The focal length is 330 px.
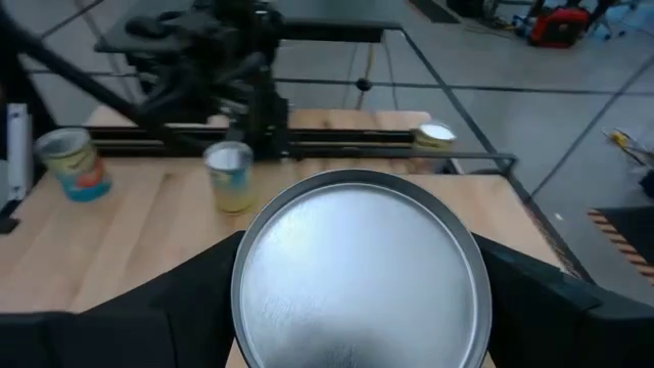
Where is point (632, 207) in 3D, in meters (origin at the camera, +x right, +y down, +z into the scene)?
(1.737, 0.119, 1.866)

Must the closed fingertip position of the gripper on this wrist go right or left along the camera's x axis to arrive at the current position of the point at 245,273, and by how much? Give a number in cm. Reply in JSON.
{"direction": "left", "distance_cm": 3.2}

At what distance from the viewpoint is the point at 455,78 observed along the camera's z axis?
2934 millimetres

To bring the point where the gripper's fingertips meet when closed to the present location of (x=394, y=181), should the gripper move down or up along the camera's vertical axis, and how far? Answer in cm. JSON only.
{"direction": "up", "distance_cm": 2.0}

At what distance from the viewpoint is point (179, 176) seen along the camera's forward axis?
23.02 inches

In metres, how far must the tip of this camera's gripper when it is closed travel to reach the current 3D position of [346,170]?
0.024

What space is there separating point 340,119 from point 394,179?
675 mm

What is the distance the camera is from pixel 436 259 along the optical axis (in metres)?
0.095

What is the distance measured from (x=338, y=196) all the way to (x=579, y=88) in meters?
3.792

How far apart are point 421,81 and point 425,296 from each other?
3027 mm

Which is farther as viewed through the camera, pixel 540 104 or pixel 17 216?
pixel 540 104

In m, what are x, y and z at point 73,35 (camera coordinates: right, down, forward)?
(-2.180, -1.302, 2.844)

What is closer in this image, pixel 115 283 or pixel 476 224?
pixel 476 224

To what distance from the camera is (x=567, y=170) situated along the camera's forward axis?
6.843 ft

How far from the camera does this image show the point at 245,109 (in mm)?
391

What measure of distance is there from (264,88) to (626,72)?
4310 mm

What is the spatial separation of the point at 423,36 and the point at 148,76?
151.36 inches

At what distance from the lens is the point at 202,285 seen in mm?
72

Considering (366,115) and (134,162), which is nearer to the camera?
(134,162)

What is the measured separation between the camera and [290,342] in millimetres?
84

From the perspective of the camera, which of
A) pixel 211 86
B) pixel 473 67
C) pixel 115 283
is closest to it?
pixel 211 86

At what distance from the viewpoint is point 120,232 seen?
48.9 cm

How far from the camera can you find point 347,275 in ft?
0.304

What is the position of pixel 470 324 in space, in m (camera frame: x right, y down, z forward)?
(0.038, 0.036, 0.087)

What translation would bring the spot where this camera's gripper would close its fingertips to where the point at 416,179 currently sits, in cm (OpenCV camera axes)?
(9.9, -2.7, 29.2)

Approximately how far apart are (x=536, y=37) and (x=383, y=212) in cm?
440.8

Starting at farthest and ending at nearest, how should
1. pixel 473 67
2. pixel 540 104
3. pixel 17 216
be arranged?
pixel 473 67
pixel 540 104
pixel 17 216
